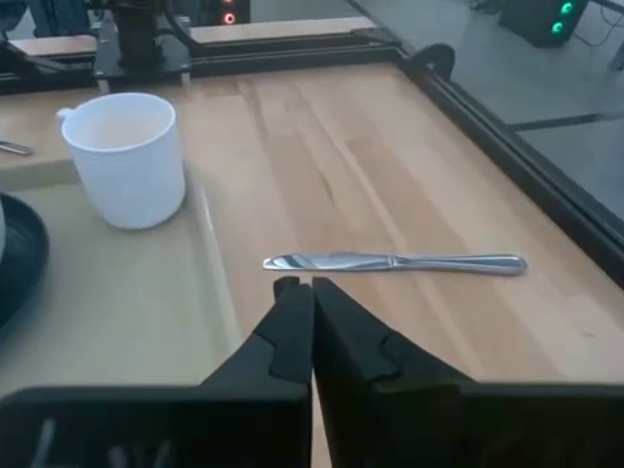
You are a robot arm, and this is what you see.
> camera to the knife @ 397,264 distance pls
It's 359mm away.
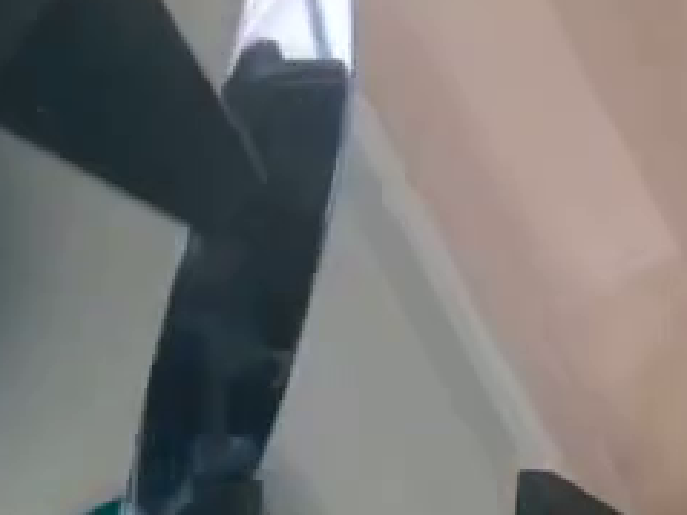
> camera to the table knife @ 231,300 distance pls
It's 131mm away.
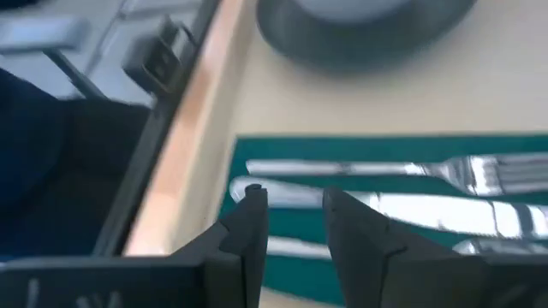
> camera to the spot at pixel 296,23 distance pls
It's 272mm away.
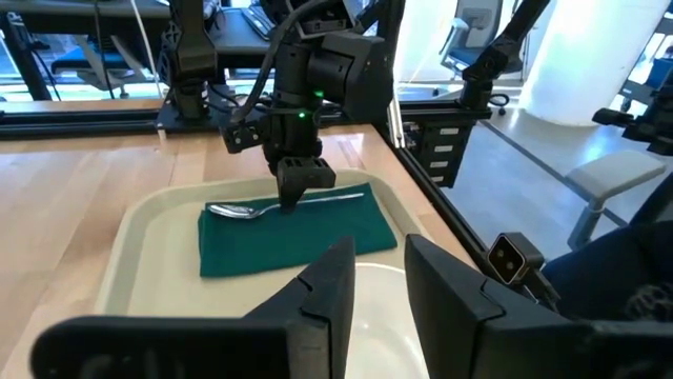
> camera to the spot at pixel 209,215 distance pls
It's 433mm away.
